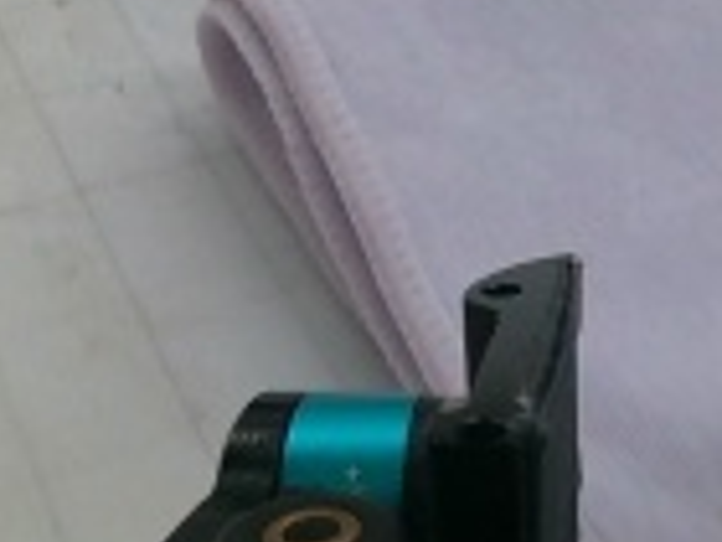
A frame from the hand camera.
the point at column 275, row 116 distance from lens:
18.2 centimeters.
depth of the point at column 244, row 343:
17.0 centimeters.
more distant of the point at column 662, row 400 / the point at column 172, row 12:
The point at column 172, row 12.
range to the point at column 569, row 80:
19.6 centimeters.
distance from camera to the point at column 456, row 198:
17.6 centimeters.
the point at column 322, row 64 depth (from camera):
18.2 centimeters.
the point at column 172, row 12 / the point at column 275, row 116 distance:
5.0 centimeters.
